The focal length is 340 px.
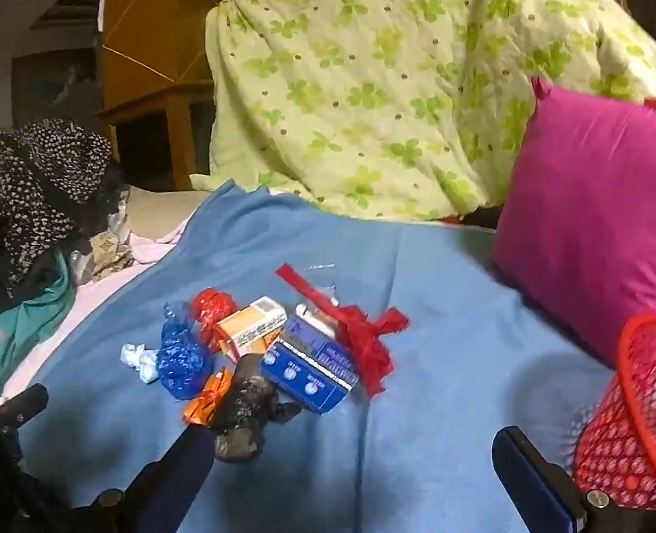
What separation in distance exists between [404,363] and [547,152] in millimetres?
368

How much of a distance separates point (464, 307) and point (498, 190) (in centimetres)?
53.1

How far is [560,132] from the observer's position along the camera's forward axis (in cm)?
37.0

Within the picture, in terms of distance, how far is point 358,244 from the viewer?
678 millimetres

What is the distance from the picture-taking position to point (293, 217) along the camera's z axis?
776 mm

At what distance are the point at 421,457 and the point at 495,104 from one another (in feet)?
2.684

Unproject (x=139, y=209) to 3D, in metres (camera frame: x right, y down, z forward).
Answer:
(-0.567, -0.195, 0.895)

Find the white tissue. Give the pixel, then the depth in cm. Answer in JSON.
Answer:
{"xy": [138, 360], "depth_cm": 36.1}

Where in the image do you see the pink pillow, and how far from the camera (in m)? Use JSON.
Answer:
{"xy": [612, 205], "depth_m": 0.288}

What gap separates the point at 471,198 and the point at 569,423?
2.352 feet

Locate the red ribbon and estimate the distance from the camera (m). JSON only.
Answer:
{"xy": [360, 336], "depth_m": 0.343}

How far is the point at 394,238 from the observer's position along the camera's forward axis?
0.707 metres

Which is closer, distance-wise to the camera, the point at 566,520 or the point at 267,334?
the point at 566,520

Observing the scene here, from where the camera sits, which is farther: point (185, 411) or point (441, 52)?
point (441, 52)

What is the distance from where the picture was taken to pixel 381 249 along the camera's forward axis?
64.8cm

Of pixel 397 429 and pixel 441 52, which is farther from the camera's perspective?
pixel 441 52

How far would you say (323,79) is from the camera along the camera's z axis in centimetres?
96.0

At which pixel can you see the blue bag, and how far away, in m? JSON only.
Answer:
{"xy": [181, 365], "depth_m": 0.327}

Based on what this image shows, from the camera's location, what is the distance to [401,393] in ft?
1.042

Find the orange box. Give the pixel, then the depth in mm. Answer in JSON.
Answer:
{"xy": [250, 327], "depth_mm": 373}

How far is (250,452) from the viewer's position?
248 mm

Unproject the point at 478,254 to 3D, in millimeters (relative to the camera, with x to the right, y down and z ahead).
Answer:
(304, -33, 637)
